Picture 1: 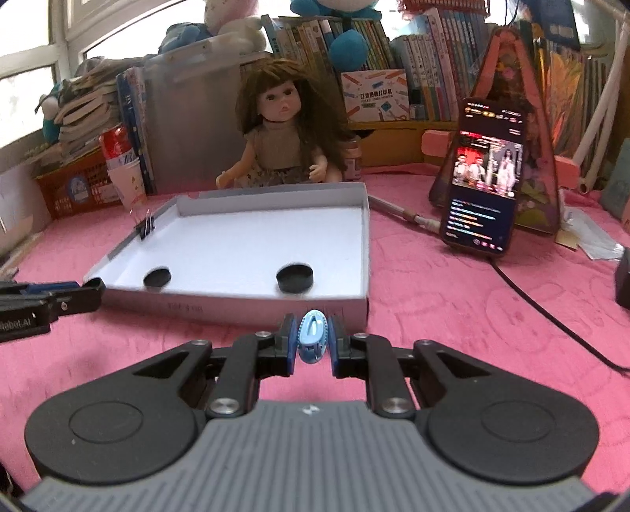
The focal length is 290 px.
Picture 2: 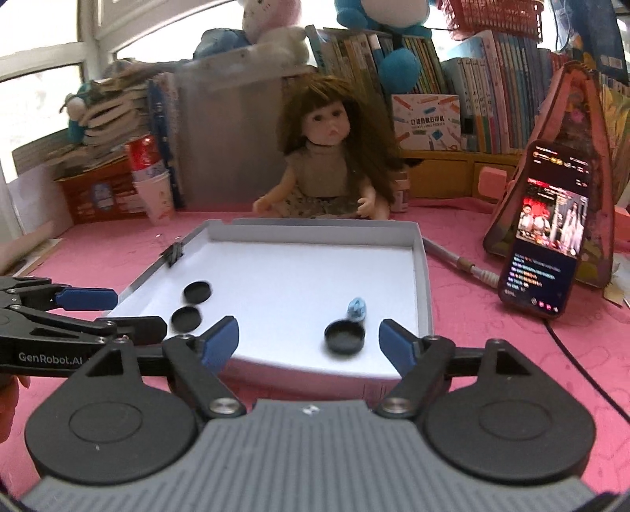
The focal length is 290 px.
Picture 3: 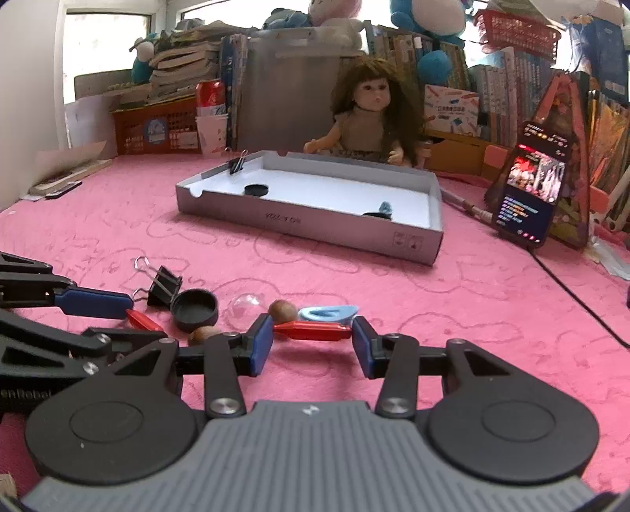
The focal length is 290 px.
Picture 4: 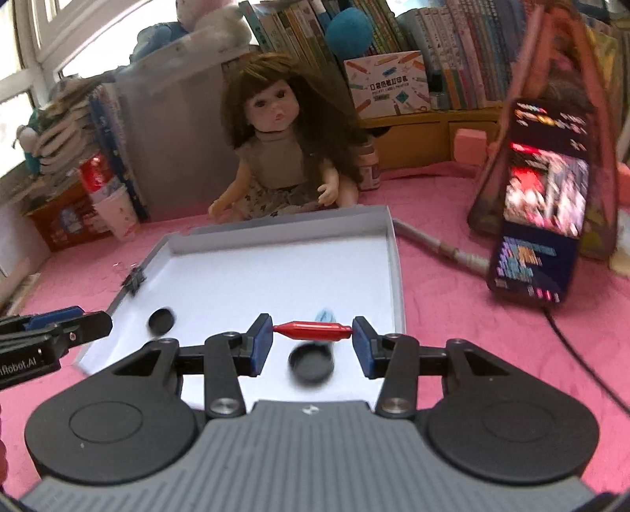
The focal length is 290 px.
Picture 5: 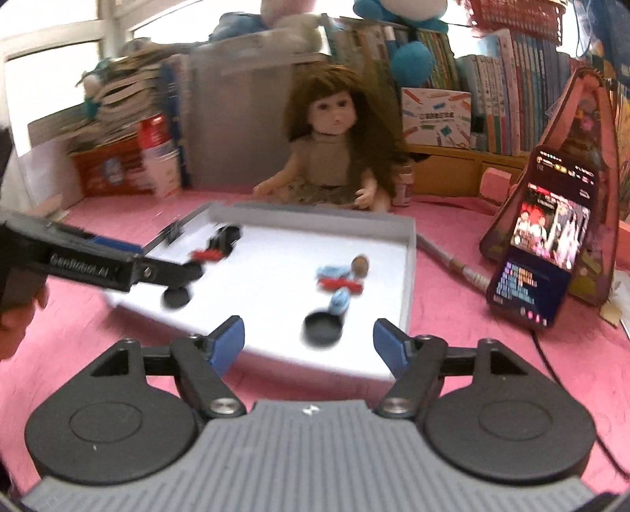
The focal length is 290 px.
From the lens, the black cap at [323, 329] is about 24.1 centimetres away.
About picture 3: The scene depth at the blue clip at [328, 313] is 18.4 centimetres.
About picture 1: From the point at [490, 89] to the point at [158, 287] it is 43.2 centimetres.
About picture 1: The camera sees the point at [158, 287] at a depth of 28.6 centimetres.
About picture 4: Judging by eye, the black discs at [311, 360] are 20.8 centimetres from the camera.
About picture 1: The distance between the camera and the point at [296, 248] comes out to 32.5 centimetres.
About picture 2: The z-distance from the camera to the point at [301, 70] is 44.2 centimetres.
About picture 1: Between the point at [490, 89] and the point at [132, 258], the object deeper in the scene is the point at [132, 258].
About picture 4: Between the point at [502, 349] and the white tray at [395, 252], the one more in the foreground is the point at [502, 349].
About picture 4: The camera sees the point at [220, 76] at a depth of 39.2 centimetres.
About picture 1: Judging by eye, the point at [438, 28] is 38.8 centimetres from the camera.
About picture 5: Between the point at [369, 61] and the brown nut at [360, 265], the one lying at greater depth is the point at [369, 61].
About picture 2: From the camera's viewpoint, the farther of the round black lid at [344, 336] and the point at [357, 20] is the point at [357, 20].
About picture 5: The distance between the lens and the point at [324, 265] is 32.8 centimetres.
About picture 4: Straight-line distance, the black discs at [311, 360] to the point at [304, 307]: 6.3 centimetres.
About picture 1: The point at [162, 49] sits 47.4 centimetres from the camera.
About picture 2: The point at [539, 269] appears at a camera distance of 21.9 centimetres.
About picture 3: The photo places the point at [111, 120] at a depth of 68.7 centimetres.
